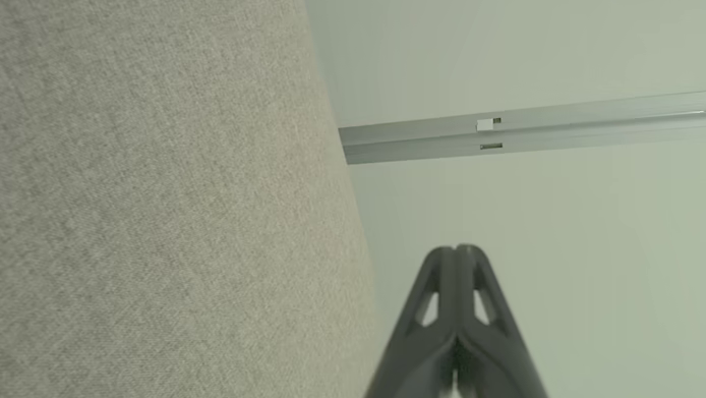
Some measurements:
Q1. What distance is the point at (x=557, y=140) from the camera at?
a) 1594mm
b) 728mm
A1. b) 728mm

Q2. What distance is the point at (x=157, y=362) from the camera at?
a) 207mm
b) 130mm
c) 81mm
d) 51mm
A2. a) 207mm

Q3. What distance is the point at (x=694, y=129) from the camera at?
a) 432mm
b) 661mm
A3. b) 661mm

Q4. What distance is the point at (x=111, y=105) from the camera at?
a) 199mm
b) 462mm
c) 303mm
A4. a) 199mm

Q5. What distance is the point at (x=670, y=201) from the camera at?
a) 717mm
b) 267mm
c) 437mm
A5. a) 717mm

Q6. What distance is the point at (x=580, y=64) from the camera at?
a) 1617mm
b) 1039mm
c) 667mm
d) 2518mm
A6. c) 667mm

